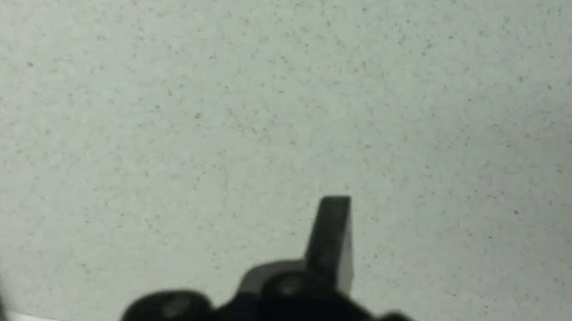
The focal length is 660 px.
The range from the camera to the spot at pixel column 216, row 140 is 16 inches.
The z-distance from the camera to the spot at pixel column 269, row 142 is 16 inches.
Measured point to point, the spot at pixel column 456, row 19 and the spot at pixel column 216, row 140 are 6 inches apart.
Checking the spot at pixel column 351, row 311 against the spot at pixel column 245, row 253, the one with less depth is the spot at pixel column 351, row 311.
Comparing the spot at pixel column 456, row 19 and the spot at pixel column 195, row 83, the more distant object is the spot at pixel column 195, row 83.
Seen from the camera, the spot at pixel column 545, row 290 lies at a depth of 15 inches.
